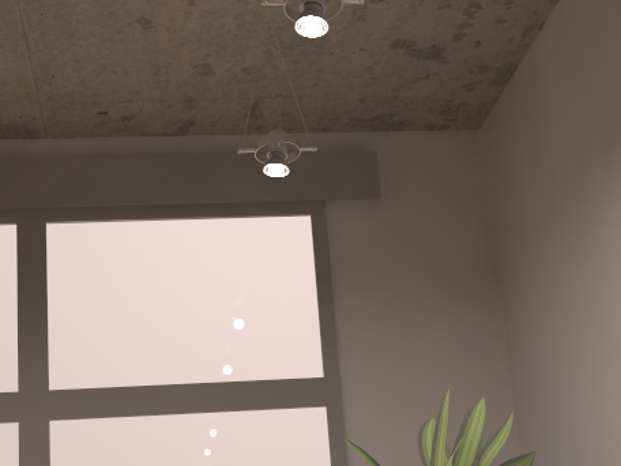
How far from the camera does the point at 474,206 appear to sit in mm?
4361

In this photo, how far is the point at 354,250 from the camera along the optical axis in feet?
13.9

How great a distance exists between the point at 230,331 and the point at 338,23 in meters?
1.12

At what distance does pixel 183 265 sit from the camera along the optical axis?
4143 mm

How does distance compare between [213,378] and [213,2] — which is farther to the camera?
[213,378]

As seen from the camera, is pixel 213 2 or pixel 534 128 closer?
pixel 213 2

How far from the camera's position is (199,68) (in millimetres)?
3838

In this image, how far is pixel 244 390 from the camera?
401 cm

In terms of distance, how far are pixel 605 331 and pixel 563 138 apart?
24.8 inches

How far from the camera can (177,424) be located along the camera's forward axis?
3.96m

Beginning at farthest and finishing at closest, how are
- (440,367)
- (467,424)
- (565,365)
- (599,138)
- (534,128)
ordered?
(440,367)
(534,128)
(565,365)
(599,138)
(467,424)

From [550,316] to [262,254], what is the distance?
1.04 metres

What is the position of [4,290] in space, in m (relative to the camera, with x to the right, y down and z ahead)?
(-1.03, 0.20, 4.04)

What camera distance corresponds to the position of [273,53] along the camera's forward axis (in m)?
3.78

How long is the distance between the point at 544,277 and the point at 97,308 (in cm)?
148

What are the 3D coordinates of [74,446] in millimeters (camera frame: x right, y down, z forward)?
(-773, 697, 3890)

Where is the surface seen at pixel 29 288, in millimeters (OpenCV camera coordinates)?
(-950, 187, 4042)

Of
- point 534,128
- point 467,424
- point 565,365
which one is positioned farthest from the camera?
point 534,128

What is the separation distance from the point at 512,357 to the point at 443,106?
35.8 inches

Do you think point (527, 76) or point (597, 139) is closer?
point (597, 139)

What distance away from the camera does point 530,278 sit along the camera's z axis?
393 cm

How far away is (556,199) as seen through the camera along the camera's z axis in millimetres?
3668

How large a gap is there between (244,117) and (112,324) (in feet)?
2.79
